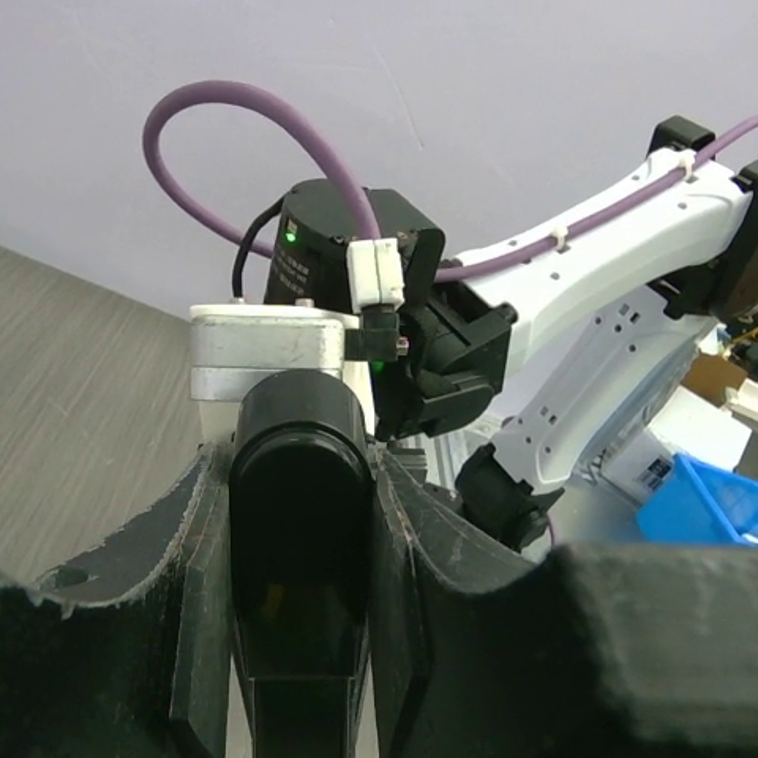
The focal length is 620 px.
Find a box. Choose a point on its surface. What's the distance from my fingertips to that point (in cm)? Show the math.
Where the fingertips would meet: pixel (298, 458), depth ≈ 14.9 cm
Box: pixel (692, 427), depth ≈ 85.9 cm
Forward = object depth - fingertip depth = 85.9 - 14.9 = 71.0 cm
Right of the fingertips ≈ 53.4 cm
Down from the fingertips ≈ 4.5 cm
Total distance = sqrt(forward^2 + right^2 + down^2) = sqrt(71.0^2 + 53.4^2 + 4.5^2) = 89.0 cm
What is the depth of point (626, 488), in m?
0.906
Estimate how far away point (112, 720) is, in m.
0.029
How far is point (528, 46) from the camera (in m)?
0.653
